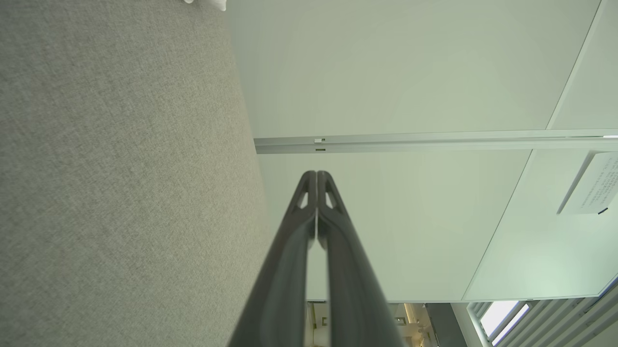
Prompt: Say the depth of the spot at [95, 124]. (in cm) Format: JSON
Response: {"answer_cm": 14.6}

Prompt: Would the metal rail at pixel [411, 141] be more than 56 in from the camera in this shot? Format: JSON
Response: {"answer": false}

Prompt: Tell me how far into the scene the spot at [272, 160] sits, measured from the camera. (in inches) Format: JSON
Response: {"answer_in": 34.4}

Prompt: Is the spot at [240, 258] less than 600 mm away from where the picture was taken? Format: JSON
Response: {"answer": true}

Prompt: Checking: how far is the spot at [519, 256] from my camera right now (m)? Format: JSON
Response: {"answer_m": 1.199}

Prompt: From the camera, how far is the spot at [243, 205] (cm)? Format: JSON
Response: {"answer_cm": 38.5}

